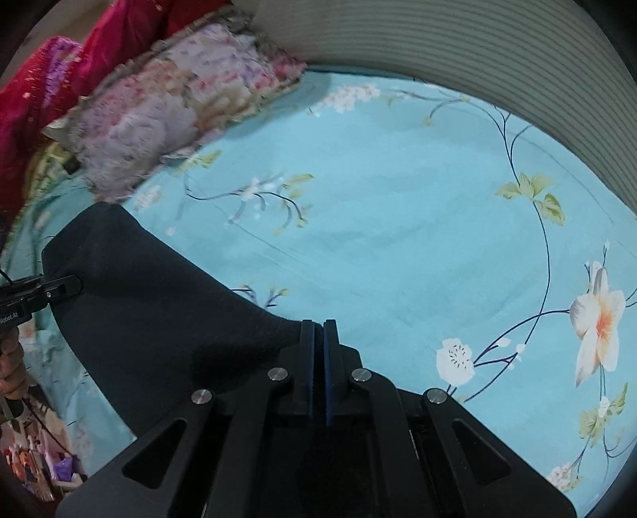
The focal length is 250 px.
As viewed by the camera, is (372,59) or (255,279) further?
(372,59)

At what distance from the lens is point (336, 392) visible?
73 mm

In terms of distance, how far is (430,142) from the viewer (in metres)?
0.184

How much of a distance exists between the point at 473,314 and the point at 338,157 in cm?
17.6

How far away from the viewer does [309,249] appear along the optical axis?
0.187m

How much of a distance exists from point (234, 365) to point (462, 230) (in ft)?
0.570

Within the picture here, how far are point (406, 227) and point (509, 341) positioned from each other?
112mm

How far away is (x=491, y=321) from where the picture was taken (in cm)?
13.0

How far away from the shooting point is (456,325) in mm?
136

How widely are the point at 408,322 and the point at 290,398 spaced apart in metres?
0.100

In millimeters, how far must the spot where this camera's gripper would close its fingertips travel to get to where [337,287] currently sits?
47

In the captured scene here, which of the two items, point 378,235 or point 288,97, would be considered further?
point 288,97

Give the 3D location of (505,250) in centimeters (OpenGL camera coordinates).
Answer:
(13.7, 0.9, -14.0)

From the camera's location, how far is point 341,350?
95mm

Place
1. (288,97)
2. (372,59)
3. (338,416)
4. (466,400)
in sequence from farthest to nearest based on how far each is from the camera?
(288,97) → (372,59) → (466,400) → (338,416)

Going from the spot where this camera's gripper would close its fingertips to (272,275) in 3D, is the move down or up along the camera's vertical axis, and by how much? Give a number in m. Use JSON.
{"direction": "up", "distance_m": 0.027}

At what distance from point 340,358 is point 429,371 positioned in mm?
79

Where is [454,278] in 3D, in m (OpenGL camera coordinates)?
(0.093, -0.010, -0.147)

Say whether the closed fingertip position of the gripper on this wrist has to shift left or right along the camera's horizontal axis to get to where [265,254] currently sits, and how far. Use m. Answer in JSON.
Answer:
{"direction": "left", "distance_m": 0.042}

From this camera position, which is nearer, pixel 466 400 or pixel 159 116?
pixel 466 400

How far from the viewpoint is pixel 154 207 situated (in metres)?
0.260

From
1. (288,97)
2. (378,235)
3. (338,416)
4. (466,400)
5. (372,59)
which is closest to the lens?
(338,416)

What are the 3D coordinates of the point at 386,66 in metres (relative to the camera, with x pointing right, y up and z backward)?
(0.092, 0.258, -0.234)

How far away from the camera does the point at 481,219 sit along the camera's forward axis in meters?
0.152

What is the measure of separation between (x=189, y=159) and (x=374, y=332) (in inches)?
12.72

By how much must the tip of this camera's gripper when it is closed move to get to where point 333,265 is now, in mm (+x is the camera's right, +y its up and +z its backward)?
(11, 35, -48)

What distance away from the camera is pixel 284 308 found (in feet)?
0.563
